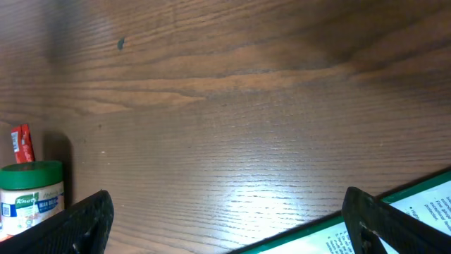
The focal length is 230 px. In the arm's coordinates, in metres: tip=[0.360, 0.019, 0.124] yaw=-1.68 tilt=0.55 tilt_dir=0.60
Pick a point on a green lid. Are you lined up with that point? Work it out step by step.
Green lid: at (38, 173)
Spot straight below the gripper: (276, 160)
Gap right in the image ~ -0.297 m
Gap up in the image ~ -0.033 m
Image right, in the arm's axes = (cos(yaw), sin(yaw)) = (cos(-1.68), sin(-1.68)) = (-0.109, -0.994)
Image up, in the arm's axes = (-sin(yaw), cos(yaw)) = (0.994, -0.109)
Move = gap right * image right + gap up * image up = -0.297 * (-0.109, -0.994) + (-0.033) * (0.994, -0.109) = (0.000, 0.299) m
Target = tip + move = (0.360, 0.019) + (0.000, 0.299) = (0.360, 0.318) m
Length of the move = sqrt(0.000**2 + 0.299**2) = 0.299 m
Lined up (within 0.02 m)? 0.299 >= 0.02, so no
